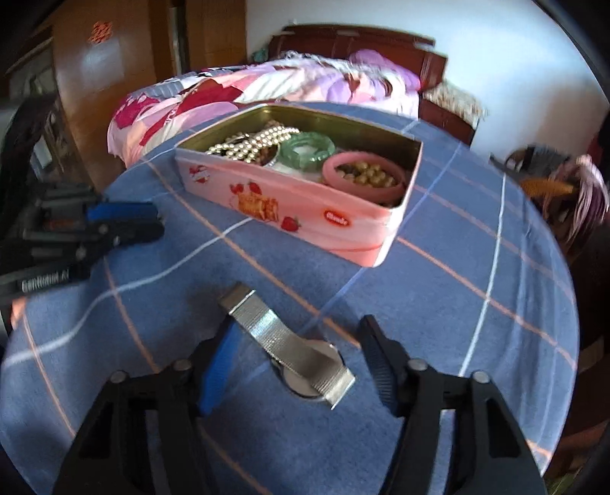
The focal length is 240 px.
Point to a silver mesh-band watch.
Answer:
(290, 343)

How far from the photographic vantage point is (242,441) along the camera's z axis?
7.8cm

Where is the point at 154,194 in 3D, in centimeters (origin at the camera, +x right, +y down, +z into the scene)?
(-13.6, -6.2, 18.6)

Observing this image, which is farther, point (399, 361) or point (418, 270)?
point (418, 270)

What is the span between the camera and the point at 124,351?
96 mm

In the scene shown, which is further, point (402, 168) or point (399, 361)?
point (402, 168)

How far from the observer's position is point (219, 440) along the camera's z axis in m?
0.077

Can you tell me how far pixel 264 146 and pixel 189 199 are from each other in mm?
86

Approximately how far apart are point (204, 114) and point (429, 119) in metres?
1.815

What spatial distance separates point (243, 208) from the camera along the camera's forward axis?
16.3 cm

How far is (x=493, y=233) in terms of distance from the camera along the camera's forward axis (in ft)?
0.555

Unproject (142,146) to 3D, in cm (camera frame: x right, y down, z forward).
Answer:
(-53.6, -39.2, 60.5)

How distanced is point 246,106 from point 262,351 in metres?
0.628

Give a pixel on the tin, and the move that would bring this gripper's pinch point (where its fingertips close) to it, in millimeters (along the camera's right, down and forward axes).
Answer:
(305, 213), offset (3, -63, 5)

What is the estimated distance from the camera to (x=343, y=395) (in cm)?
9.3

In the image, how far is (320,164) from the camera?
0.204 meters

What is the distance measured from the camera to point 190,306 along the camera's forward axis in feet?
0.404

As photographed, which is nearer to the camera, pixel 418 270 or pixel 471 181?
pixel 418 270

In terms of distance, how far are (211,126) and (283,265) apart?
16.2cm
